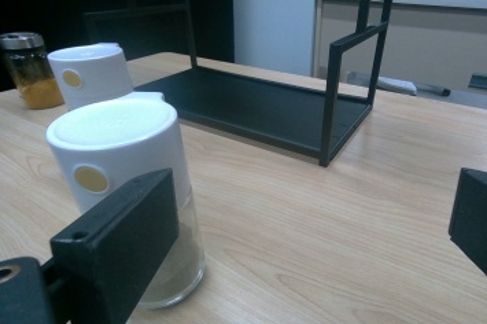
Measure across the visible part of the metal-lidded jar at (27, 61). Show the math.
Actual size ≈ 12.7 cm
Endpoints: (18, 32), (43, 107)
Size in the image = sqrt((43 - 18)^2 + (107 - 32)^2) = 79 px
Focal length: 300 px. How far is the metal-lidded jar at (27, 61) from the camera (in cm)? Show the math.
Depth = focal length * actual size / size in the image = 300 * 12.7 / 79 = 48.2 cm
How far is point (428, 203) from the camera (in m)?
0.331
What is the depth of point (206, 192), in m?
0.326
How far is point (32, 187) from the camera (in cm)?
32.6
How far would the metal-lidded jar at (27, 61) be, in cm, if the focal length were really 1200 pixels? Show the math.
Depth = focal length * actual size / size in the image = 1200 * 12.7 / 79 = 192.9 cm
